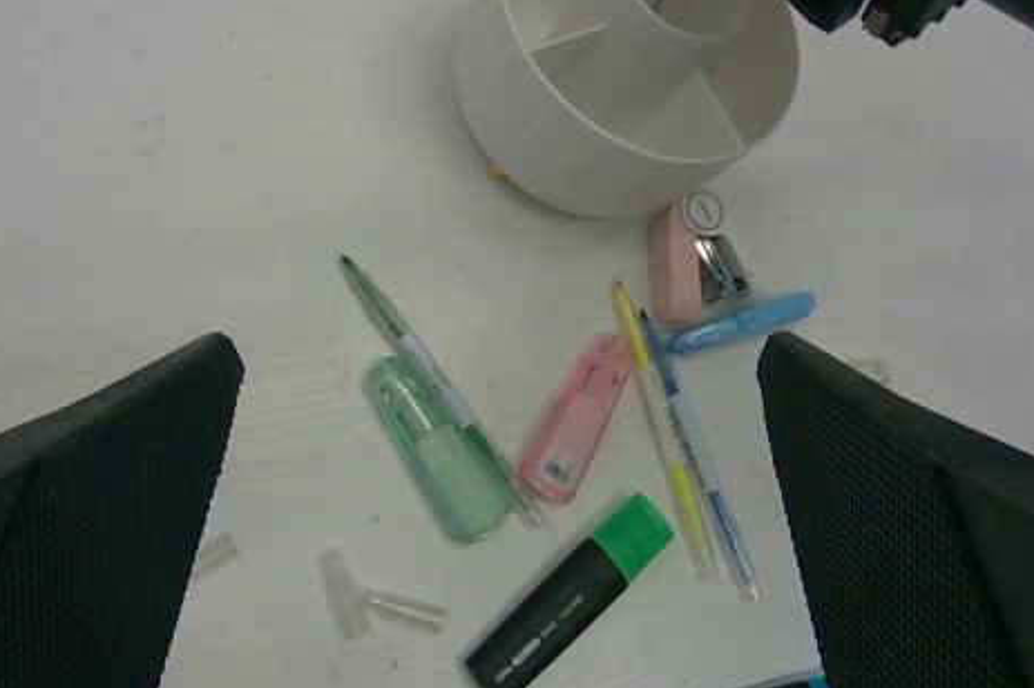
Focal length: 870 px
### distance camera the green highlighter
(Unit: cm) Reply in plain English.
Roughly 36.1 cm.

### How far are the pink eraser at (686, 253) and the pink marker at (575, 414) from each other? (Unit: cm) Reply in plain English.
About 9.9 cm apart.

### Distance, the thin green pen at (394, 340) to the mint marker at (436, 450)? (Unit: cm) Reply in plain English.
My estimate is 5.2 cm.

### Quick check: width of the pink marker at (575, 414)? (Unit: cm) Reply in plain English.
Somewhere near 2.8 cm.

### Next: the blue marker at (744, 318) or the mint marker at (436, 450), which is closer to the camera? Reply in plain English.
Should be the mint marker.

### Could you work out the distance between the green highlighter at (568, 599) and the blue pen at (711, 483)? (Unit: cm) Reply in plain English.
It's about 9.6 cm.

